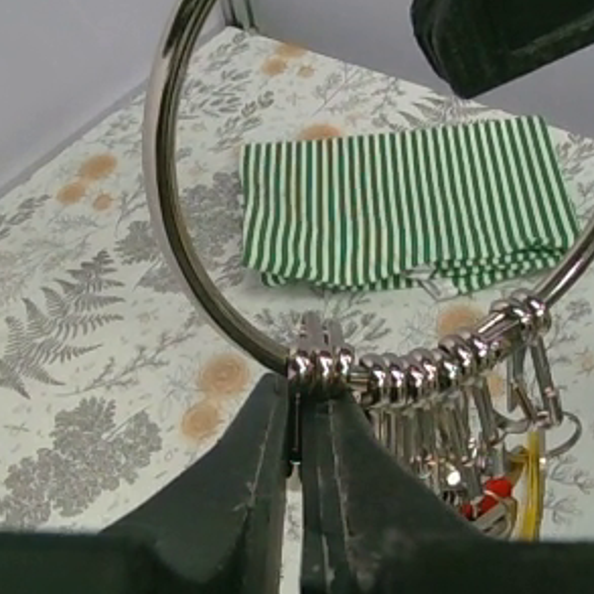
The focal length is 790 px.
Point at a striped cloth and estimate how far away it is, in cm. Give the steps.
Location: (444, 209)
Edge pixels: (243, 231), (568, 198)
Apparent size = sqrt((568 - 243)^2 + (231 - 198)^2) = 327 px
Real size: about 26.5 cm
Depth = focal length * real size / apparent size = 790 * 26.5 / 327 = 64.0 cm
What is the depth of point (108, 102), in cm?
85.9
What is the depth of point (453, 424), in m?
0.15
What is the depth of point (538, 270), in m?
0.61
